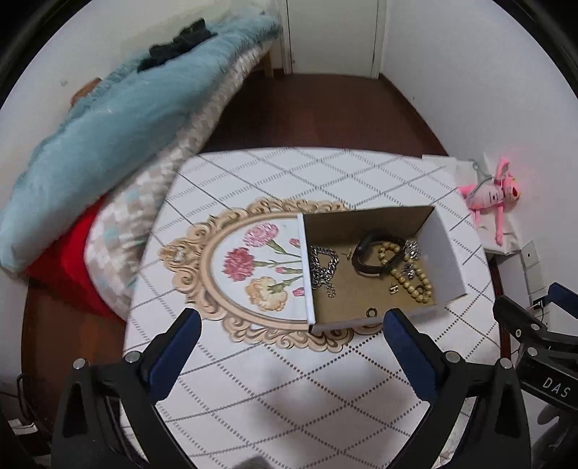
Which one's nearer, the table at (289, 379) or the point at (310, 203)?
The table at (289, 379)
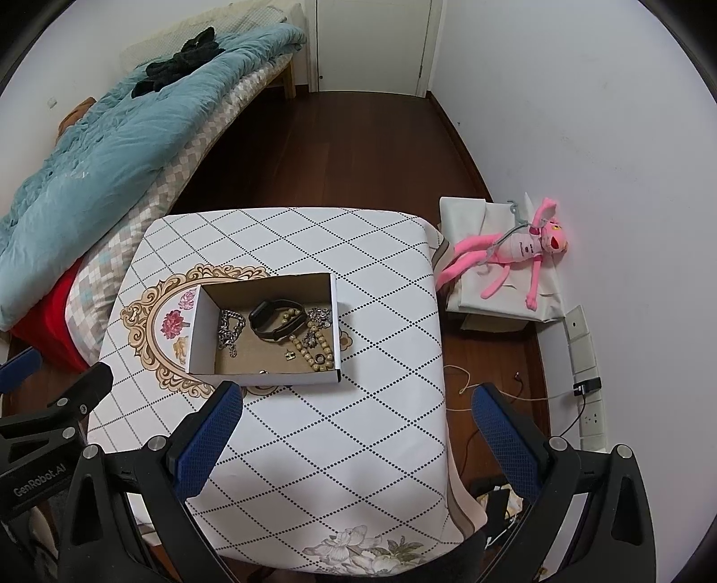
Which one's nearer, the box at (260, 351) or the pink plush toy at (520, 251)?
The box
